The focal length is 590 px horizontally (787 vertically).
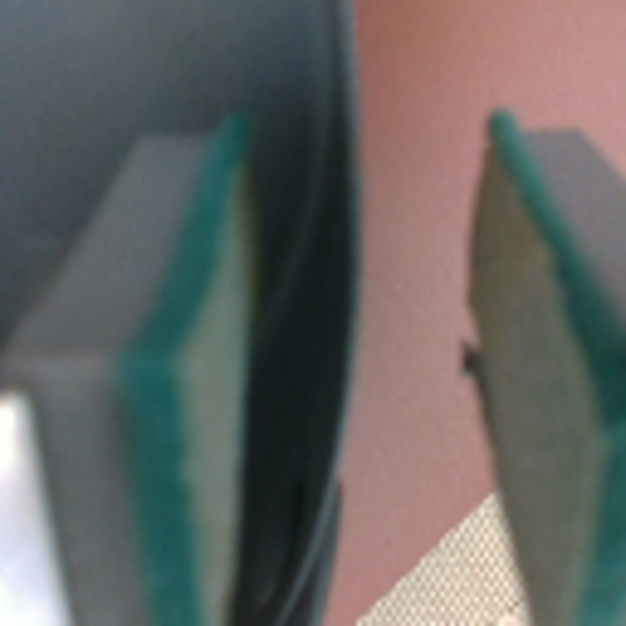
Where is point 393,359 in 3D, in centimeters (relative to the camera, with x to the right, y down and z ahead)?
(2.4, 0.9, 17.5)

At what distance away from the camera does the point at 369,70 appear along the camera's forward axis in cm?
14.8

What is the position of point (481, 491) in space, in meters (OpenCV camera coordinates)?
(0.056, 0.043, 0.198)

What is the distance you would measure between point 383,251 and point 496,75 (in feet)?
0.145

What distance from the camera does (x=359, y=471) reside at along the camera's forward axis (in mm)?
188

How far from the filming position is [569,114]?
0.162 m

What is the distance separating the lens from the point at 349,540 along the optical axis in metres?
0.197

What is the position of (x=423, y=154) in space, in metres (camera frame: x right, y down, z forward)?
(0.029, -0.033, 0.157)

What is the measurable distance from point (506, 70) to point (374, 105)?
35 mm

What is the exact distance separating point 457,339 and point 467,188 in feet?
0.113

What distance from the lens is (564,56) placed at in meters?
0.157

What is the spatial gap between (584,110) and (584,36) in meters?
0.014

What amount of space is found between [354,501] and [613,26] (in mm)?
125

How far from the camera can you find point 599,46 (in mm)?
157

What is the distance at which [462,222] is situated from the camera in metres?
0.165

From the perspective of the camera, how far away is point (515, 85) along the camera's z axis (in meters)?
0.156

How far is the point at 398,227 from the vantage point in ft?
0.531
